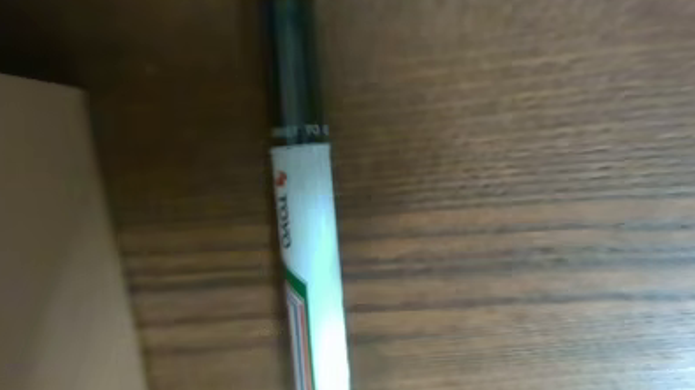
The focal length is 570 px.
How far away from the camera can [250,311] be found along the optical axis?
0.17 metres

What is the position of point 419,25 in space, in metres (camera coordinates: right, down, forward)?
(0.020, -0.045, 0.154)

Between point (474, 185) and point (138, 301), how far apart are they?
4.10 inches

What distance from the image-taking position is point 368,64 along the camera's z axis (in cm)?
15.7

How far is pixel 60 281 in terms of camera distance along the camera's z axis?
5.73 inches

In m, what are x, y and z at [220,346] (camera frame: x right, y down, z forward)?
(-0.037, 0.045, 0.171)

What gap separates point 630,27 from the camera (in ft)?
0.48

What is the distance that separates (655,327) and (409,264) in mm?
71

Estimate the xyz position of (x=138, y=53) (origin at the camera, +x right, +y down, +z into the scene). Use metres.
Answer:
(-0.058, -0.039, 0.166)

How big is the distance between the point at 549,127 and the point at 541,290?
4.5 centimetres

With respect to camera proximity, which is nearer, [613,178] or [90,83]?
[613,178]

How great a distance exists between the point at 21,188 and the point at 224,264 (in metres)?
0.05

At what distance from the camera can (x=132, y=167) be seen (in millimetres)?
169

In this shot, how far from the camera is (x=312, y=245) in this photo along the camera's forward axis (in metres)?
0.15

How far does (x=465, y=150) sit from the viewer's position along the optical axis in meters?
0.15

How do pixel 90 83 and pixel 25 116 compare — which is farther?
pixel 90 83

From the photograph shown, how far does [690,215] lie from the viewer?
5.77 inches

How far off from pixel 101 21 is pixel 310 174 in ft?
0.25

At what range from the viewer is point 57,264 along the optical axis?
14.5 cm

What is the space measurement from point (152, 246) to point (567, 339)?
12.2cm

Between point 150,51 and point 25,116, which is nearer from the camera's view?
point 25,116
